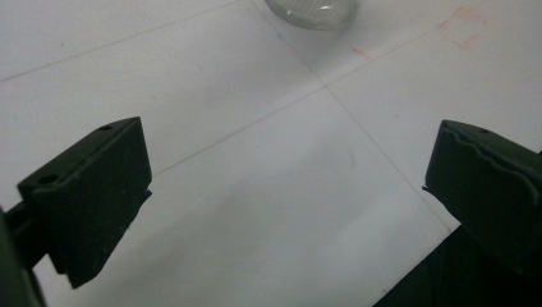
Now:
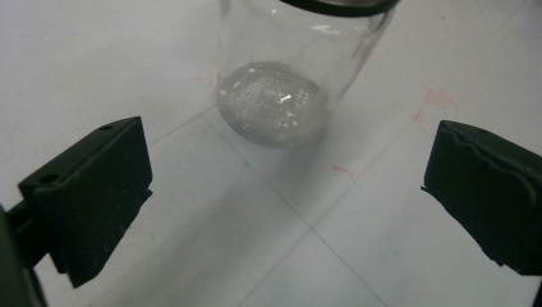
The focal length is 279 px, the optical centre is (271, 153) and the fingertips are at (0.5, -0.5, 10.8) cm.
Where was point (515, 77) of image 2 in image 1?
out of view
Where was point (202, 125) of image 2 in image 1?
[247, 5]
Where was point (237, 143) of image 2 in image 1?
[274, 20]
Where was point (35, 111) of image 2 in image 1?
out of view
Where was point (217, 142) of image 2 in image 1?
[258, 18]
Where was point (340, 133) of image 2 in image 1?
[364, 26]
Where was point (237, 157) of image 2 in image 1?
[272, 30]
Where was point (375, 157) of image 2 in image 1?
[392, 49]
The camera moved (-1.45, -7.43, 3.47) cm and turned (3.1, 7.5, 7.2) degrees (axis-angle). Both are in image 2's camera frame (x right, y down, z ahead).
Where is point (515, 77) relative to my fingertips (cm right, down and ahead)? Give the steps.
Match in image 1: out of view, so can't triangulate
Estimated depth ≈ 24.4 cm
Right of the camera ≈ 21.7 cm
Down from the camera ≈ -6.8 cm
Offset = (right, down, depth) - fingertips = (21.7, -6.8, 24.4) - (0.5, -0.5, 10.8) = (21.2, -6.3, 13.6) cm
Between the fingers? no
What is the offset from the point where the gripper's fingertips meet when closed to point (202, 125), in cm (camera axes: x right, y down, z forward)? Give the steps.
Match in image 1: (247, 5)
Lens distortion: small
Without the rotation = (247, 5) rotated by (-3.1, -7.5, -7.2) degrees = (193, 27)
Parallax in y = 27 - 125 = -98 px
Pixels from centre = 27 - 153 = -126 px
Depth = (focal length × move down - pixels from centre × move ahead) / parallax = (279 × (-7.43) - (-126) × 3.47) / (-98) = (-2072.97 - (-437.22)) / (-98) = -1635.75 / (-98) = 16.7 cm
Right of the camera = (x - centre x) × depth / focal length = (202 - 271) × 16.7 / 279 = -4.1 cm
Down from the camera = (y - centre y) × depth / focal length = (125 - 153) × 16.7 / 279 = -1.7 cm
Offset = (right, down, depth) - fingertips = (-4.1, -1.7, 16.7) - (0.5, -0.5, 10.8) = (-4.6, -1.2, 5.9) cm
Between the fingers? no
